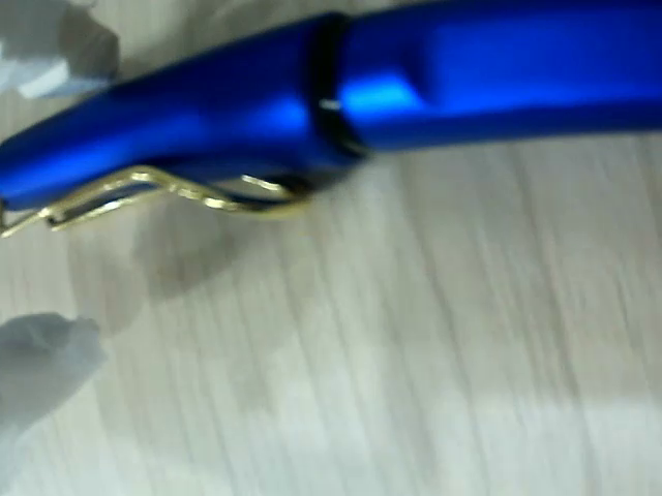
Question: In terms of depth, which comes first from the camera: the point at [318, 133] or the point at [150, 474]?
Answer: the point at [318, 133]

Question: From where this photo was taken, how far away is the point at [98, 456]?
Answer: about 3 in

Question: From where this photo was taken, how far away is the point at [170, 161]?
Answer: about 2 in

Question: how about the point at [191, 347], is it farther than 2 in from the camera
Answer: yes

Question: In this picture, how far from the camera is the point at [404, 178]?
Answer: about 2 in

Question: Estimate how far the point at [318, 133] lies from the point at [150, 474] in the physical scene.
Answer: about 2 in

